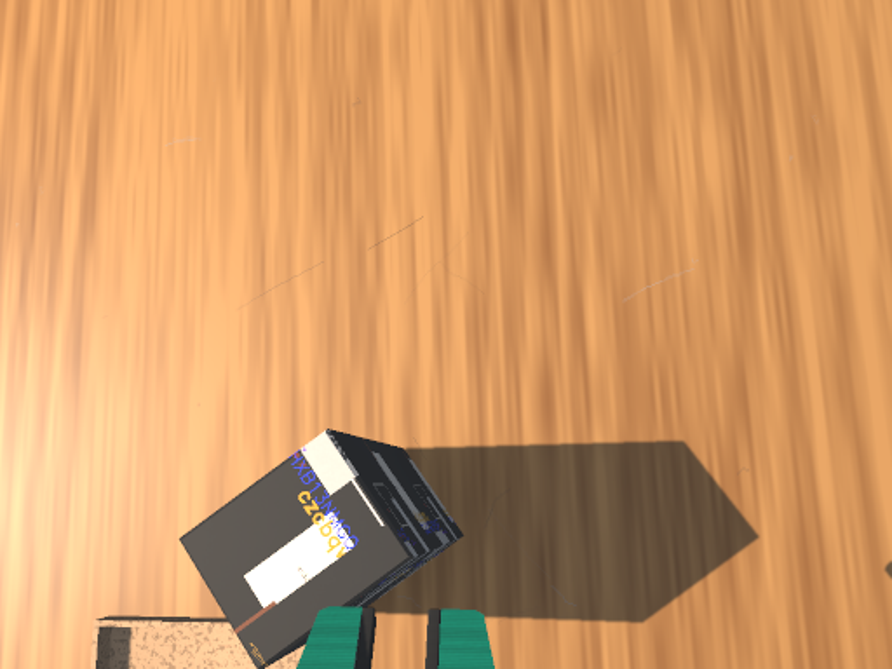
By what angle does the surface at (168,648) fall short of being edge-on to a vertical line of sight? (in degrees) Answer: 90°
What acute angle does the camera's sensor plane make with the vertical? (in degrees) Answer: 77°
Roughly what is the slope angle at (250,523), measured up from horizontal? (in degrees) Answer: 0°
